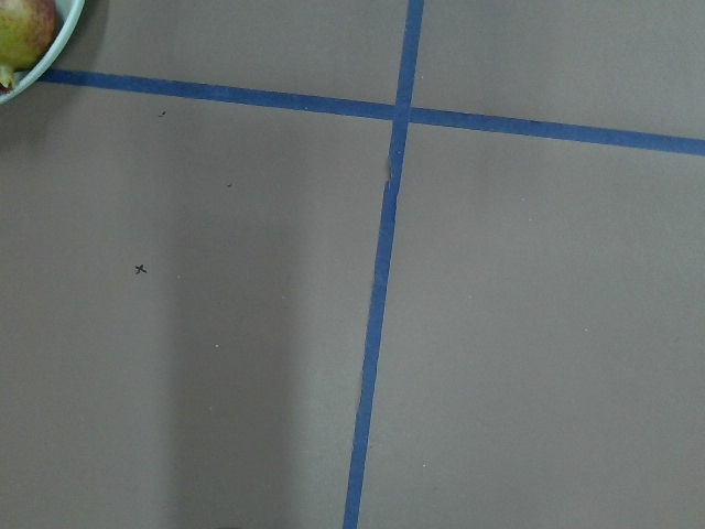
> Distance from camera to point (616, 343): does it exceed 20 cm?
yes
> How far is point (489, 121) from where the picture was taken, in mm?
about 334 mm
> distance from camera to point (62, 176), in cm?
about 34.6 cm
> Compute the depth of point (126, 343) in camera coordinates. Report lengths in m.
about 0.356 m
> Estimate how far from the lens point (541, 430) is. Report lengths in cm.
about 35.3 cm
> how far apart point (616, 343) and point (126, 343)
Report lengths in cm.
about 33.8 cm
